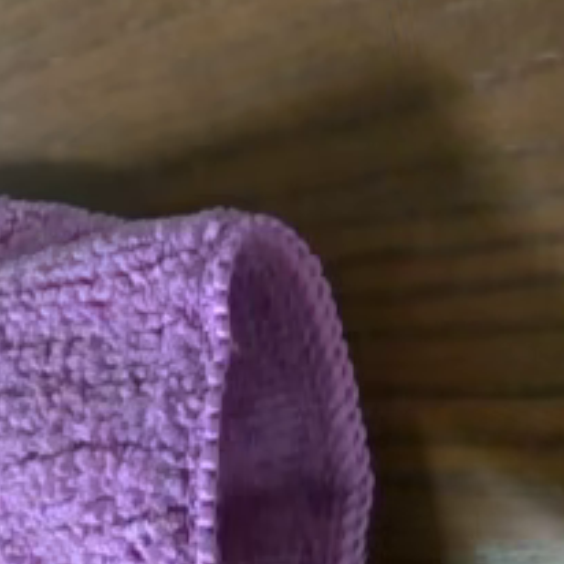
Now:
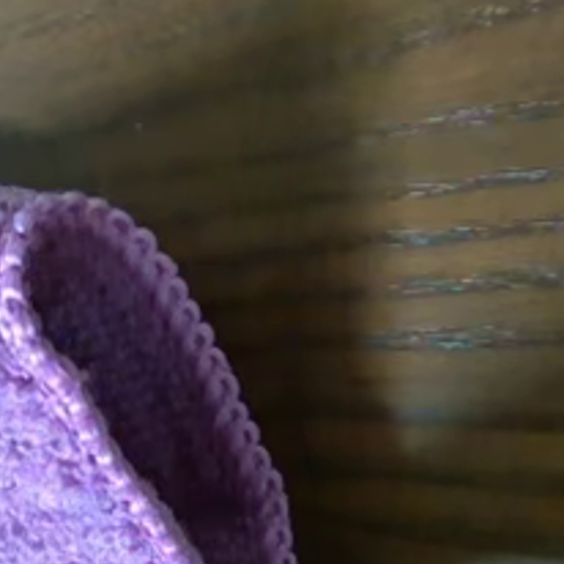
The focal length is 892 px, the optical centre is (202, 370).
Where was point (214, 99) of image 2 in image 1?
[263, 145]
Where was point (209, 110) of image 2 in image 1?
[259, 154]
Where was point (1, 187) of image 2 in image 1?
[84, 218]
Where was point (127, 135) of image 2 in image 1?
[190, 174]
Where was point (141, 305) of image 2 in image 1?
moved
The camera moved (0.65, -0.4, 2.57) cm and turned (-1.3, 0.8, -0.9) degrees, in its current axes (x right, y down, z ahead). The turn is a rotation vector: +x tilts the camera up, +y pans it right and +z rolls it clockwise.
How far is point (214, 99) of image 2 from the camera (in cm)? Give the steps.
Match in image 1: (263, 145)
Lens distortion: small
Corrected for the turn = (263, 145) rotated by (1.3, -0.8, 0.9) degrees = (255, 124)
Parallax in x = 255 - 214 = 41 px
Pixels from centre = 255 - 202 = 53 px
Depth = (focal length * move right - pixels from centre * move ahead) / parallax = (892 * 0.65 - 53 * 2.57) / 41 = (579.8 - 136.21) / 41 = 443.59 / 41 = 10.8 cm
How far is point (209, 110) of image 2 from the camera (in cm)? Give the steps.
Match in image 1: (259, 154)
Lens distortion: small
Corrected for the turn = (259, 154) rotated by (1.3, -0.8, 0.9) degrees = (250, 133)
Parallax in x = 250 - 209 = 41 px
Pixels from centre = 250 - 202 = 48 px
Depth = (focal length * move right - pixels from centre * move ahead) / parallax = (892 * 0.65 - 48 * 2.57) / 41 = (579.8 - 123.36) / 41 = 456.44 / 41 = 11.1 cm
